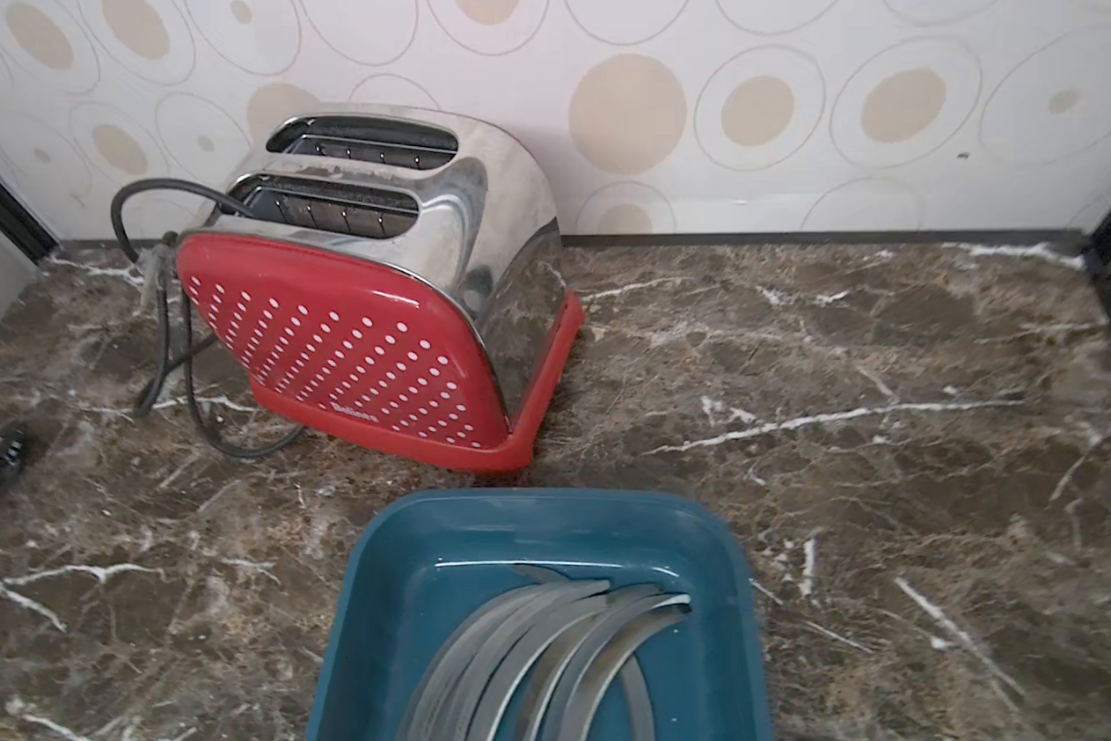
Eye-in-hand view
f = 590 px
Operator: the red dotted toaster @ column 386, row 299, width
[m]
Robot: roughly 0.273 metres
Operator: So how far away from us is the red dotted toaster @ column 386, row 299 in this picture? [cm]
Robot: roughly 35.0 centimetres
